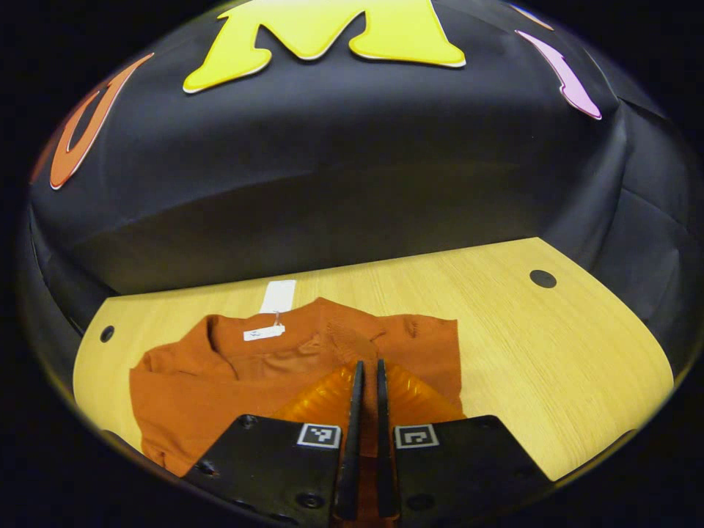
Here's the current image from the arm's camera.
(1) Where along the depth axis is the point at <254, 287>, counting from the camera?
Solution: 0.356 m
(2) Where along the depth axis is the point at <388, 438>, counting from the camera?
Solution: 0.063 m
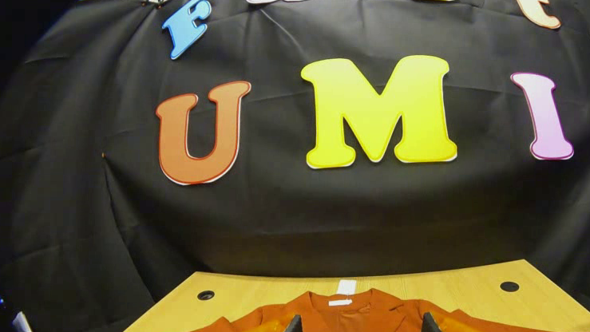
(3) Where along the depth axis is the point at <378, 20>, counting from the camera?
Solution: 0.541 m
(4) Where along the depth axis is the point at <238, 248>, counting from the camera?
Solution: 0.670 m
